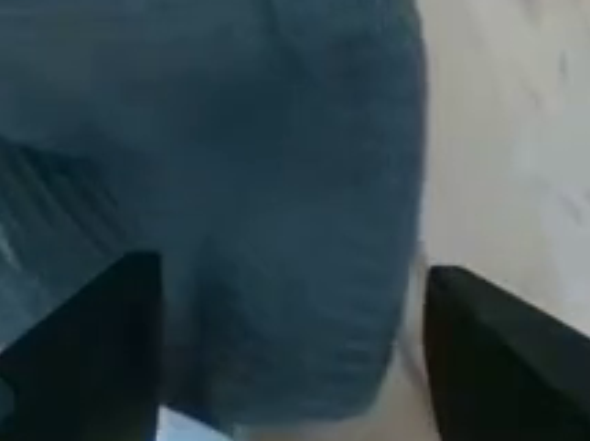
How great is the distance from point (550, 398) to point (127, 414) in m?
0.037

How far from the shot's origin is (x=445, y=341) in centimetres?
10.1

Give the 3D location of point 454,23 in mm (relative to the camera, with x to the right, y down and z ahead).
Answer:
(26, -32, 146)

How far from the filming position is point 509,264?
0.135 metres

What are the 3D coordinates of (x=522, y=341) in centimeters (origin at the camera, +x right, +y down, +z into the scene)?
(2.1, 1.1, 8.7)

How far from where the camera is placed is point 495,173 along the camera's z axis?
0.139 m

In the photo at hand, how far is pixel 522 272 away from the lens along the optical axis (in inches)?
5.29

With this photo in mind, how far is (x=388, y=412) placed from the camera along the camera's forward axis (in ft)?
0.424

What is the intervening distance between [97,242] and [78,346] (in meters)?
0.054

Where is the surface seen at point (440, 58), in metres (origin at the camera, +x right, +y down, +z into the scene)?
(0.023, -0.026, 0.144)

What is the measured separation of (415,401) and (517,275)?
0.024m

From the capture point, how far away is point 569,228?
13.6 centimetres

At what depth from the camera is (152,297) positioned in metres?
0.094

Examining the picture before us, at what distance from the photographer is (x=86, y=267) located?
0.130 m

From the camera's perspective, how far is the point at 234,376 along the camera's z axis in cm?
12.6
